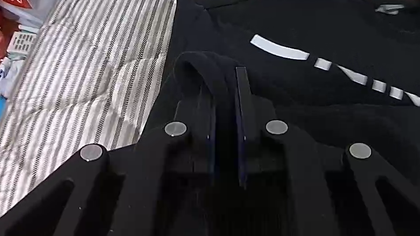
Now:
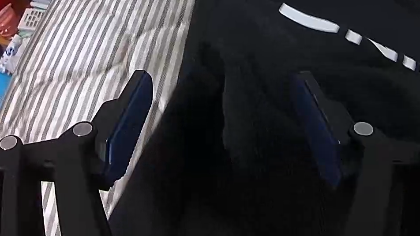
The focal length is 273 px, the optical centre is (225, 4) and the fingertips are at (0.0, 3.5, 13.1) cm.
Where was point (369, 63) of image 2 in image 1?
[338, 90]
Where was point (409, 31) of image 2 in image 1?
[381, 54]
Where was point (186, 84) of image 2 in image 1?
[163, 112]
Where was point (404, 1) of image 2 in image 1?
[377, 23]
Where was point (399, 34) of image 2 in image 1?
[370, 57]
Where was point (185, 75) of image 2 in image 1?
[162, 104]
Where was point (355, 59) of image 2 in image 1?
[325, 87]
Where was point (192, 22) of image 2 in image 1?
[168, 54]
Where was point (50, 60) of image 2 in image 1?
[40, 89]
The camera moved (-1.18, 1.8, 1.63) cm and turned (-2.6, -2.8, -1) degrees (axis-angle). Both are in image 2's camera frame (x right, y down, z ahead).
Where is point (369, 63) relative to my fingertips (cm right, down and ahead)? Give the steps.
Same point in image 1: (338, 90)
Lens distortion: too large to triangulate
Estimated depth: about 21.1 cm
Right of the camera: about 12.7 cm
Down from the camera: about 5.2 cm
Offset = (right, down, depth) - fingertips = (12.7, 5.2, 21.1) - (0.0, 3.5, 13.1) = (12.7, 1.7, 8.0) cm
Between the fingers? no
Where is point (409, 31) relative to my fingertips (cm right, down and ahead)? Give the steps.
Same point in image 1: (381, 54)
Lens distortion: too large to triangulate
Estimated depth: about 24.6 cm
Right of the camera: about 19.9 cm
Down from the camera: about 3.0 cm
Offset = (right, down, depth) - fingertips = (19.9, 3.0, 24.6) - (0.0, 3.5, 13.1) = (19.9, -0.5, 11.5) cm
Between the fingers? no
